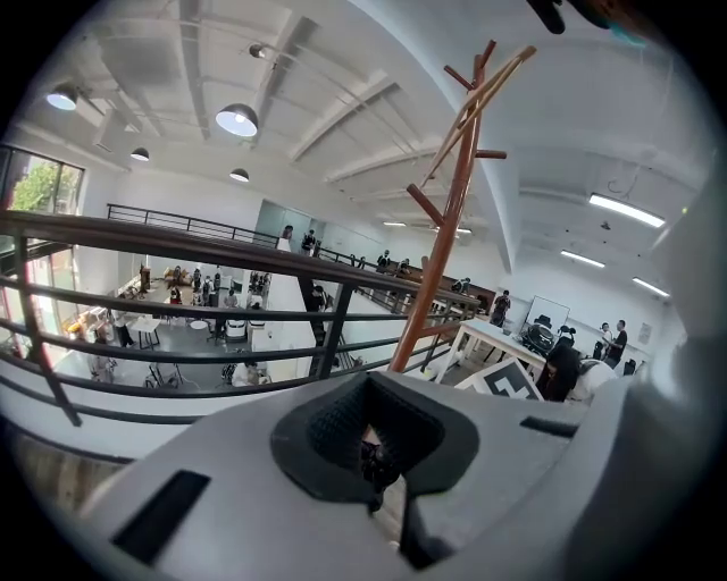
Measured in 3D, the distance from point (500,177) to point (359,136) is 3.89 m.
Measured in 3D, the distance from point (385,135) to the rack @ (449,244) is 5.08 m.
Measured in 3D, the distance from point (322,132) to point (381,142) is 1.70 m.
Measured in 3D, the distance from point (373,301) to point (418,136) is 4.55 m.
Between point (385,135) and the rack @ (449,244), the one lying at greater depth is point (385,135).
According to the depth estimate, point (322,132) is 3.77 m from the camera.
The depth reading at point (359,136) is 3.90 m.
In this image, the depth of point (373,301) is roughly 5.25 m.
